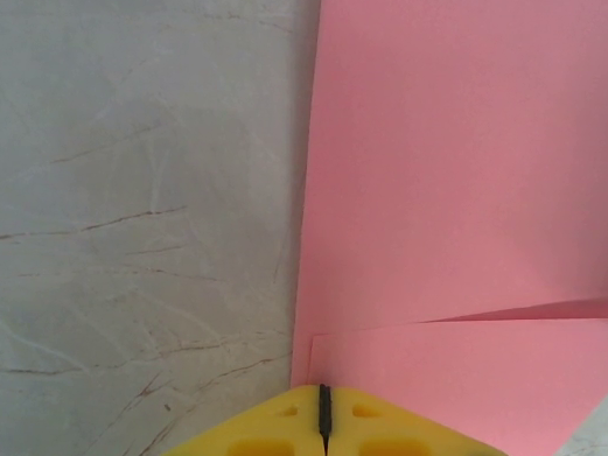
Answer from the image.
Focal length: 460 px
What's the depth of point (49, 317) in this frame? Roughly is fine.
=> 0.08 m
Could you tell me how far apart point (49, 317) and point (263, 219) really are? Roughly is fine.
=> 0.04 m
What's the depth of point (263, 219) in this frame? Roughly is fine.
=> 0.09 m
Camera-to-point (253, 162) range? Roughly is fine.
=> 0.08 m
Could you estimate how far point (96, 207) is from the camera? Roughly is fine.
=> 0.08 m
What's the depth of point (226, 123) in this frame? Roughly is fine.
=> 0.08 m
